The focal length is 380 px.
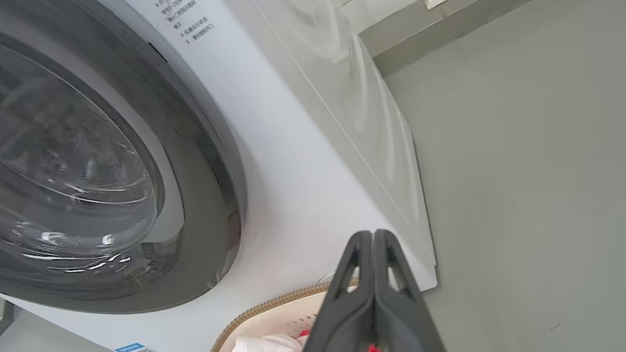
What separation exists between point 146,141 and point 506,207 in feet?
1.711

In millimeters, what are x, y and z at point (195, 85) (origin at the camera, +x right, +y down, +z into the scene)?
(-105, -82, 363)

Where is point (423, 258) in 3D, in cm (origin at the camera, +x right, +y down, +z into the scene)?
(15.8, 11.9, 52.7)

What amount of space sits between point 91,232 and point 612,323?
2.185ft

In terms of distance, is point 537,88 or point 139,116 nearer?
point 139,116

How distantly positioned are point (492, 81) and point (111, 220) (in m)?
0.784

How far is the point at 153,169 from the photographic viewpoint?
1.373ft

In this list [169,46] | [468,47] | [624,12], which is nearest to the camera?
[169,46]

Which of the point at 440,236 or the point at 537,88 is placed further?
the point at 537,88

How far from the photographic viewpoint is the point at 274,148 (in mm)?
406

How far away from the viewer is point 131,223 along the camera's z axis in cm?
51.6

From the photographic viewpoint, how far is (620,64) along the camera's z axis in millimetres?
634

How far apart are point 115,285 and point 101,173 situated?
0.517ft

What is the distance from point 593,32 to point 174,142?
33.73 inches

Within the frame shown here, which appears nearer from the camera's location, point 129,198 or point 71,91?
point 71,91

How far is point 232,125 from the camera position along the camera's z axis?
39.2 centimetres

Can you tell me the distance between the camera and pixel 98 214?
0.540 m

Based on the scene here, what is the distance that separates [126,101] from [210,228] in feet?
0.531

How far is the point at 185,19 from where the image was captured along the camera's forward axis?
1.079ft

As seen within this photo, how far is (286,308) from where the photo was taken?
0.561 meters

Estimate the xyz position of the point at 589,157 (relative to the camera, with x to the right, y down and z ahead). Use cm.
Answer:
(43.9, -2.9, 54.9)

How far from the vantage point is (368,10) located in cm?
120.3

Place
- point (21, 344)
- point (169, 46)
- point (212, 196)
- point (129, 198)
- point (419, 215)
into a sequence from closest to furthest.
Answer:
1. point (169, 46)
2. point (212, 196)
3. point (129, 198)
4. point (419, 215)
5. point (21, 344)
